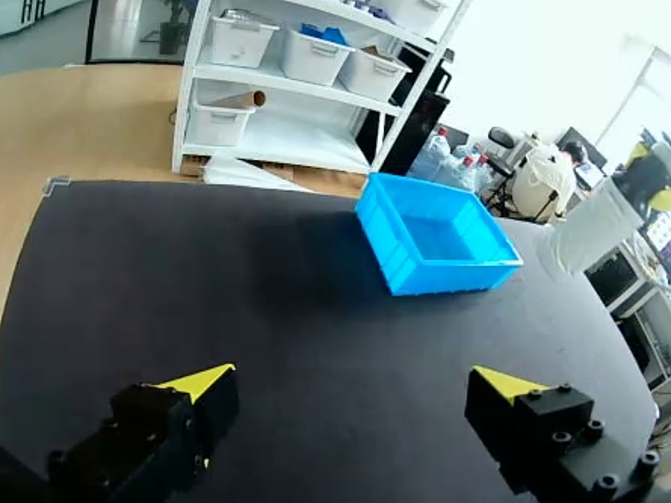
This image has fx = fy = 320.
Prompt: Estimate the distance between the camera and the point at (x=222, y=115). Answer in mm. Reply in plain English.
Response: Relative to the camera, the point at (x=222, y=115) sits at a depth of 1320 millimeters.

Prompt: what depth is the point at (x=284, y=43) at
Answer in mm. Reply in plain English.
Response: The camera is separated from the point at (x=284, y=43) by 1265 millimeters.

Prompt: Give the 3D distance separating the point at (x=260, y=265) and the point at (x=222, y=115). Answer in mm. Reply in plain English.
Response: The direct distance between the point at (x=260, y=265) and the point at (x=222, y=115) works out to 1246 millimeters.

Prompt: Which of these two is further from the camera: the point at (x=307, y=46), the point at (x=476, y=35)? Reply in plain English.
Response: For the point at (x=307, y=46) versus the point at (x=476, y=35), the deeper object is the point at (x=476, y=35).

